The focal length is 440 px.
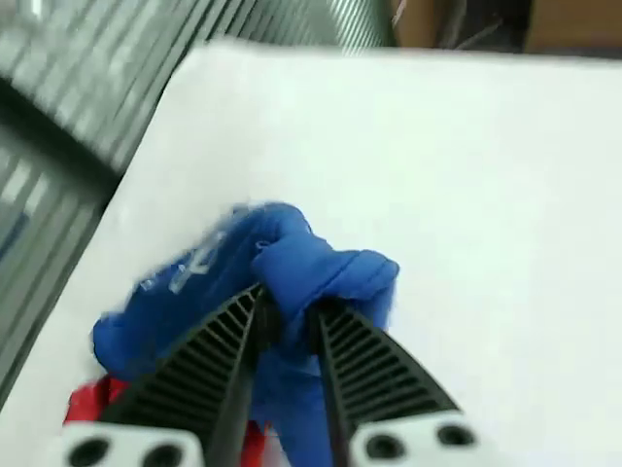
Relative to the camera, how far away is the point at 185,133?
0.482m

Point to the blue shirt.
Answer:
[292, 259]

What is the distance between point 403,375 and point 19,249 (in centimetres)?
45.0

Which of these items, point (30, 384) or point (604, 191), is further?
point (30, 384)

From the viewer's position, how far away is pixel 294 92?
456mm

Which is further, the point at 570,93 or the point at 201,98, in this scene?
the point at 201,98

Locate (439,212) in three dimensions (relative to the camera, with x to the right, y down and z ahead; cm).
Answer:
(10.5, -1.8, 35.7)

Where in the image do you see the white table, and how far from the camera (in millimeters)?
[467, 196], 356 millimeters

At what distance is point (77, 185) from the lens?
451 mm

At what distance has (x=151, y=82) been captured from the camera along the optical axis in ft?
1.759

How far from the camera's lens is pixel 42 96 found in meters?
0.430

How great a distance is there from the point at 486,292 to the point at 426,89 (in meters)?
0.197

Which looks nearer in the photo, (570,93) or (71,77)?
(570,93)

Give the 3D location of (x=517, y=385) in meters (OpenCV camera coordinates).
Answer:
(0.137, 0.100, 0.293)

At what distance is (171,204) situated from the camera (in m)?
0.447

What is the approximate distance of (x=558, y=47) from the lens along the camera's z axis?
1161mm

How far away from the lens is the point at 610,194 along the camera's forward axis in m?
0.323

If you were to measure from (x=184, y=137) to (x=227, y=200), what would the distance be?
0.349 feet

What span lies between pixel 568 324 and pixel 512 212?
0.090 meters
